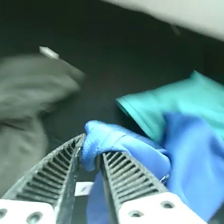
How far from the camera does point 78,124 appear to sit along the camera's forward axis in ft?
1.123

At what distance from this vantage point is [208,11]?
0.459 meters

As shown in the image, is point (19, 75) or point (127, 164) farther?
point (19, 75)

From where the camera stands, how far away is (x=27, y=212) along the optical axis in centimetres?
7.0

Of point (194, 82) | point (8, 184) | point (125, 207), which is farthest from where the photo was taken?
point (194, 82)

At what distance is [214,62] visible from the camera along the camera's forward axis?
0.420m

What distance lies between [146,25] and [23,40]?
251 millimetres

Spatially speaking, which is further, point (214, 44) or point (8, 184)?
point (214, 44)

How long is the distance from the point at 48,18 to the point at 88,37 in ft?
0.311

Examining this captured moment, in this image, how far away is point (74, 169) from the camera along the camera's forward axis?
10.6 cm

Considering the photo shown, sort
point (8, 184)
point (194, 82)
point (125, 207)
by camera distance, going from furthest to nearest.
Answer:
point (194, 82) > point (8, 184) > point (125, 207)

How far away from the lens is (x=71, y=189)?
100 millimetres

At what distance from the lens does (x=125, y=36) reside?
43.3 centimetres

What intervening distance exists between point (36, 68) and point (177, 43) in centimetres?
28.1

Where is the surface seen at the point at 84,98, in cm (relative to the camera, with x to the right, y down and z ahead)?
(-4.7, -2.4, 36.4)

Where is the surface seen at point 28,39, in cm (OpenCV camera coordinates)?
(-16.1, -14.2, 40.9)

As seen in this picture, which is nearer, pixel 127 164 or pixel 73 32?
pixel 127 164

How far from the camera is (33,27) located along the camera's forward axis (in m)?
0.422

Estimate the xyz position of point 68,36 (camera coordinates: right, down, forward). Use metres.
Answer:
(-0.088, -0.149, 0.420)

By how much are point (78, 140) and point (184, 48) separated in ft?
1.234

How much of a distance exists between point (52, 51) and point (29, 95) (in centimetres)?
11.0

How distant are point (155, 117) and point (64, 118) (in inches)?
5.92

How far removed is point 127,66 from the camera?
1.309ft
